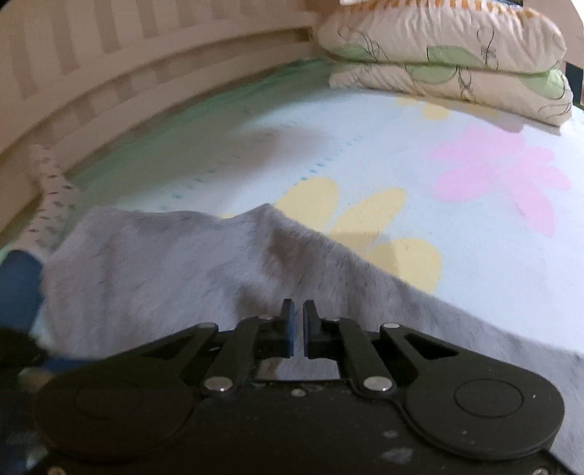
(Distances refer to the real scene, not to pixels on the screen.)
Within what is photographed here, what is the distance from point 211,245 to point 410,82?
548 mm

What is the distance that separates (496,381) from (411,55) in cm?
61.8

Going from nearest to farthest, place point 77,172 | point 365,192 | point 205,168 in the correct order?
1. point 365,192
2. point 205,168
3. point 77,172

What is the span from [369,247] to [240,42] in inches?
32.60

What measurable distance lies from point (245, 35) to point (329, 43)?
12.72 inches

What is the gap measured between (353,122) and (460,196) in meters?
0.256

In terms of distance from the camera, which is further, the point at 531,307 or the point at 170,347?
the point at 531,307

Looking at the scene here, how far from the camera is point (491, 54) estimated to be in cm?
32.1

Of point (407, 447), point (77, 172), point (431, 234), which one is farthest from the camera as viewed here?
point (77, 172)

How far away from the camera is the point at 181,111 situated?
648mm

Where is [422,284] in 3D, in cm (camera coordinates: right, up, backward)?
(9.3, -2.8, -19.2)

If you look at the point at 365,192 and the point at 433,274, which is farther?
the point at 365,192

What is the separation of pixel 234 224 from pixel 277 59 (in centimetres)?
82.7

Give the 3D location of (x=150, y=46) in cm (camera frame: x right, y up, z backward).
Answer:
(-38.0, 51.0, -47.5)

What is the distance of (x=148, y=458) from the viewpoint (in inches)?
1.29

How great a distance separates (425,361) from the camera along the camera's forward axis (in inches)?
2.48

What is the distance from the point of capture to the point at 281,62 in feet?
2.633

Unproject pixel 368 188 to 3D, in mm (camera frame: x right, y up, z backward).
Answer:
(75, 65, -288)

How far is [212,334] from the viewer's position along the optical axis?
0.082 metres

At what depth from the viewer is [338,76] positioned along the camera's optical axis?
593 millimetres

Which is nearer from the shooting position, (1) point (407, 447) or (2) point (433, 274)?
(1) point (407, 447)

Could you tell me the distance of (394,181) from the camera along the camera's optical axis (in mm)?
290

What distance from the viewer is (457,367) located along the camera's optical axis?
5.8cm
